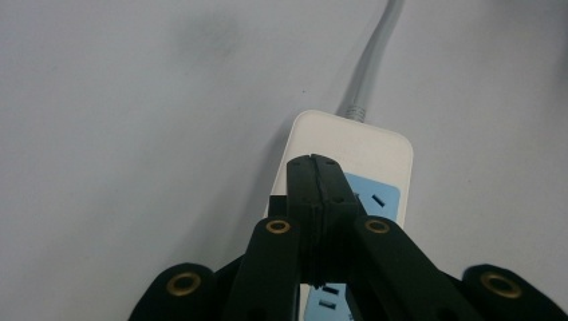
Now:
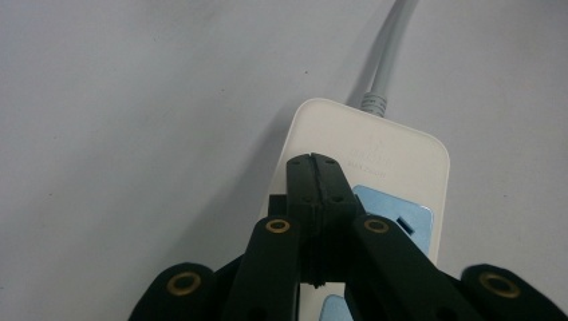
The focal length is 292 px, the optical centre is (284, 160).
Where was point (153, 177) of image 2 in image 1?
[189, 176]
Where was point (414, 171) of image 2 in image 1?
[385, 161]
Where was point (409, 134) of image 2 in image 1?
[380, 134]
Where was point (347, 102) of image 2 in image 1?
[336, 113]
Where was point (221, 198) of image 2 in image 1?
[241, 190]
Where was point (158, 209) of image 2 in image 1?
[194, 200]
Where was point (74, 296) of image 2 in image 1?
[136, 265]
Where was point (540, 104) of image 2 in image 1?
[497, 106]
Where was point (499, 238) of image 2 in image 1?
[464, 214]
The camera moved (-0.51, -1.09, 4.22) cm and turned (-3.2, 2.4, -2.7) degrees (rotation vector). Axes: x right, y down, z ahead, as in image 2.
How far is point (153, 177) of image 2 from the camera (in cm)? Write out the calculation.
Match in image 1: (189, 176)
Lens distortion: small
Corrected for the turn = (189, 176) rotated by (3.2, -2.4, 2.7) degrees = (175, 155)
Parallax in x = 175 - 153 = 22 px
Pixels from centre = 175 - 284 = -109 px
Depth = (focal length * move right - pixels from centre * move ahead) / parallax = (292 * (-0.51) - (-109) * 4.22) / 22 = (-148.92 - (-459.98)) / 22 = 311.06 / 22 = 14.1 cm
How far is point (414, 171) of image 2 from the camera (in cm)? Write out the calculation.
Match in image 1: (385, 161)
Lens distortion: small
Corrected for the turn = (385, 161) rotated by (3.2, -2.4, 2.7) degrees = (372, 149)
Parallax in x = 372 - 414 = -42 px
Pixels from centre = 372 - 284 = 88 px
Depth = (focal length * move right - pixels from centre * move ahead) / parallax = (292 * (-0.51) - 88 * 4.22) / (-42) = (-148.92 - 371.36) / (-42) = -520.28 / (-42) = 12.4 cm
